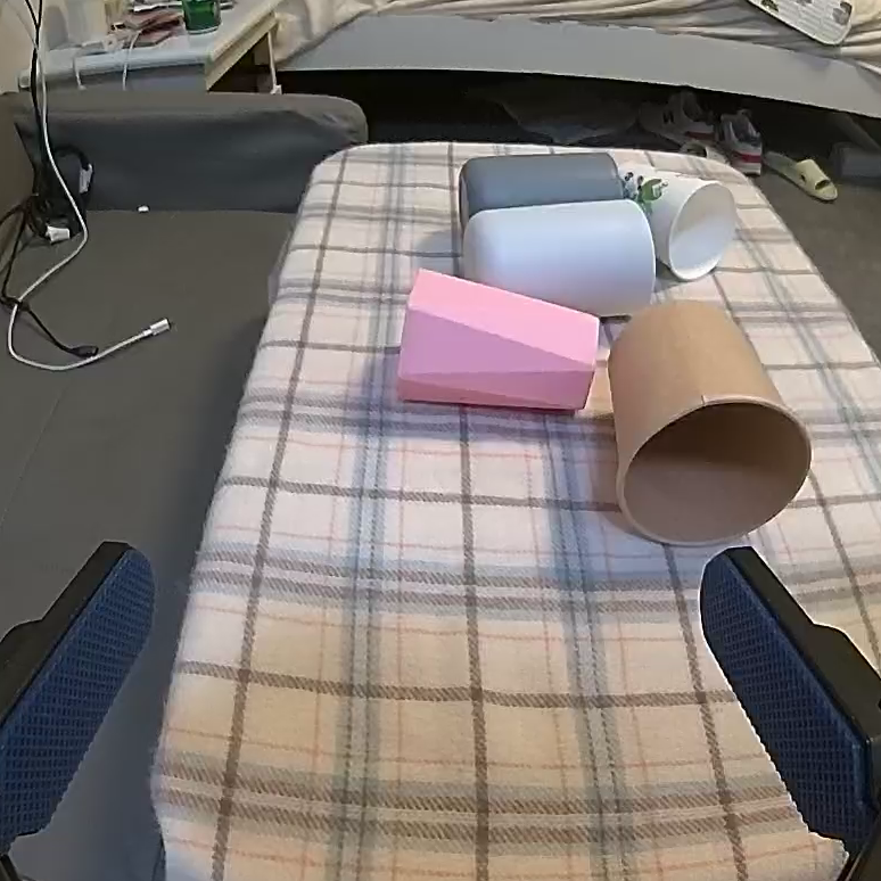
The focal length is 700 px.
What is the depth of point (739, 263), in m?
0.479
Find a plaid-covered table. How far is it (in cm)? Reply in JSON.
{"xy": [475, 659], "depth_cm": 26.2}
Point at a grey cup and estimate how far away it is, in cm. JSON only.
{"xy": [537, 181], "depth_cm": 43.6}
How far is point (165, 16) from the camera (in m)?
1.156
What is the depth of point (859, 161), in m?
1.724
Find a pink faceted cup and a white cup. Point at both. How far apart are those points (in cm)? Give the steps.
Pink faceted cup: at (497, 346), depth ~ 33.6 cm
White cup: at (554, 255), depth ~ 38.1 cm
Offset in the image plane ~ 6.3 cm
Depth offset = 38.1 - 33.6 = 4.5 cm
Total distance = sqrt(offset in the image plane**2 + depth offset**2) = sqrt(6.3**2 + 4.5**2) = 7.7 cm
